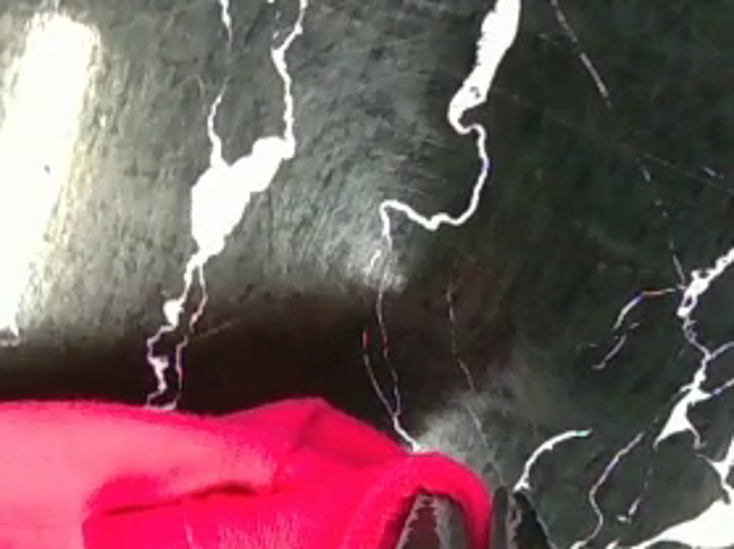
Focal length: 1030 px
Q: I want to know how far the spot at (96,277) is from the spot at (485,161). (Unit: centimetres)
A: Around 8.2 centimeters
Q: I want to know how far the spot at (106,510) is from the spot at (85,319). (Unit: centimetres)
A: Around 5.0 centimeters
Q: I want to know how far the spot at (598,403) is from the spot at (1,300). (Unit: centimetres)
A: Around 12.4 centimeters
